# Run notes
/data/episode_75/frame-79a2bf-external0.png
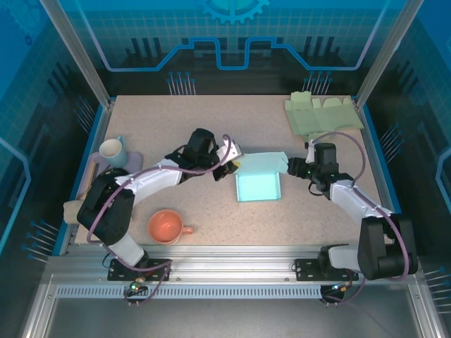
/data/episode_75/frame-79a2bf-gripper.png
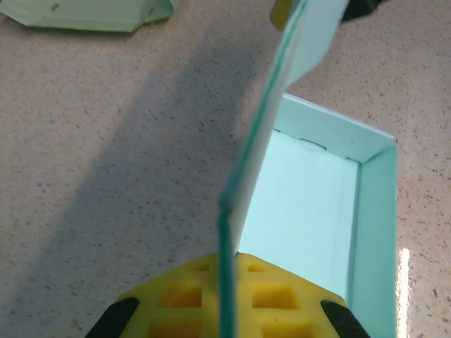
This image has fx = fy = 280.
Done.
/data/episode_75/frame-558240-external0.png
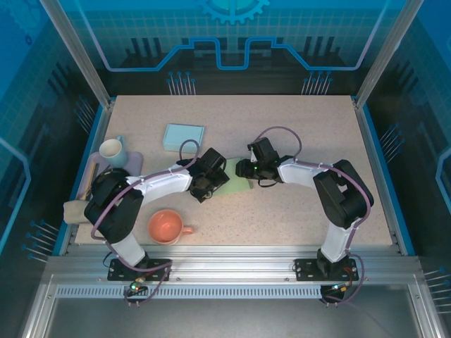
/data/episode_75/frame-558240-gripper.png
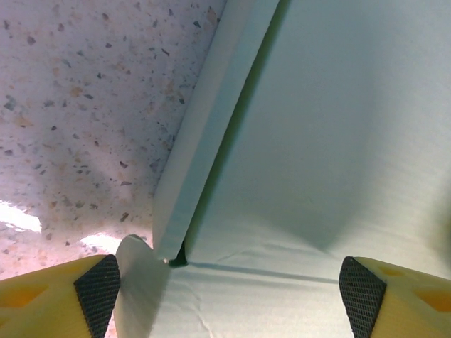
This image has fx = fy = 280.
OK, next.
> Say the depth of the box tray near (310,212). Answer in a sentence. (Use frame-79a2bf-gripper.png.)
It's 227 mm away.
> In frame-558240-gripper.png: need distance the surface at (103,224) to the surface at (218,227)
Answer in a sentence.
The distance is about 57 mm.
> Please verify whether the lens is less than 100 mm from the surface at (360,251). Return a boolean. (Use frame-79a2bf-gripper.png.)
false
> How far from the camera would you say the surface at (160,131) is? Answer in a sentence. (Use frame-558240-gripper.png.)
It's 105 mm away.
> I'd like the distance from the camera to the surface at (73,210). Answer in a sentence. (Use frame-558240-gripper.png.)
That's 103 mm.
